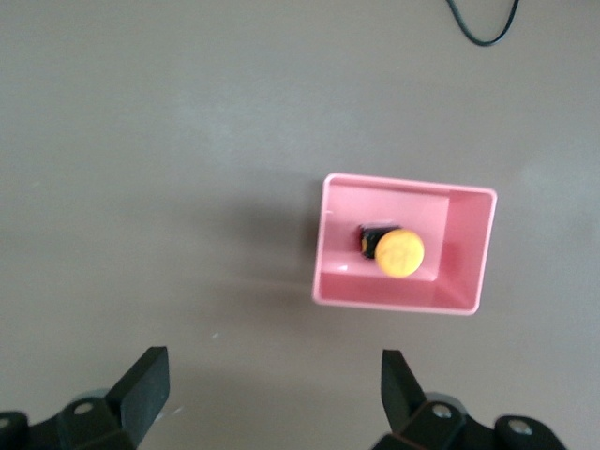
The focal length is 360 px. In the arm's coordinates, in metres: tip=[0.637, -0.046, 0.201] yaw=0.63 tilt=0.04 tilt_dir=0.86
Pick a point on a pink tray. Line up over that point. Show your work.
Pink tray: pixel (403, 186)
Where the gripper would land: (281, 263)
Error right in the picture ≈ 0.110 m
Error up in the picture ≈ 0.077 m
Picture right, in the arm's axes = (cos(yaw), sin(yaw)) = (cos(0.63), sin(0.63)) = (0.808, 0.589)
Picture up, in the arm's axes = (-sin(yaw), cos(yaw)) = (-0.589, 0.808)
Move = error right × picture right + error up × picture up = 0.110 × (0.808, 0.589) + 0.077 × (-0.589, 0.808) = (0.044, 0.127) m
Target = tip + move = (0.637, -0.046) + (0.044, 0.127) = (0.681, 0.081) m
Distance to move = √(0.044² + 0.127²) = 0.134 m
Lined up to begin with (within 0.02 m)? 0.134 ≥ 0.02, so no
